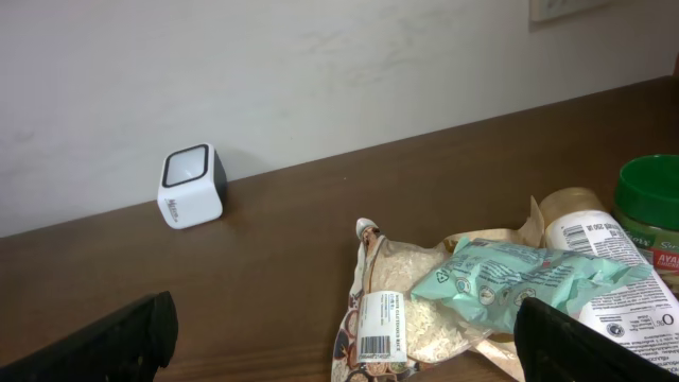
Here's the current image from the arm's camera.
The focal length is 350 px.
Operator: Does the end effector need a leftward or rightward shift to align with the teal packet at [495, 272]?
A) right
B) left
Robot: A) right
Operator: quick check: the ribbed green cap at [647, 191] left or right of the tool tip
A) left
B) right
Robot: B) right
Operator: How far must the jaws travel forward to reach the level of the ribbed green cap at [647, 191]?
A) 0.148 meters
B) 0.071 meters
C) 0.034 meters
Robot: A) 0.148 meters
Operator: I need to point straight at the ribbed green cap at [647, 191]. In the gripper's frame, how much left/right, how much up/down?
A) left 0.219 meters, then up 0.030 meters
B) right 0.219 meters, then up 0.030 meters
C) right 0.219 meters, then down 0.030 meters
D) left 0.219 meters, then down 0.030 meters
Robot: C) right 0.219 meters, then down 0.030 meters
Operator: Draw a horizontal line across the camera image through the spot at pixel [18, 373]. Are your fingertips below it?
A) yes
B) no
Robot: B) no
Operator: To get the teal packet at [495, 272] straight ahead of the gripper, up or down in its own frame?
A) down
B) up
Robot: A) down
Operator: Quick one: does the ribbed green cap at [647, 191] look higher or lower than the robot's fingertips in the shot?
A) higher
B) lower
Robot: A) higher
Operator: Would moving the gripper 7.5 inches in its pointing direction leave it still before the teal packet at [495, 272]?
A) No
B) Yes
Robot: A) No
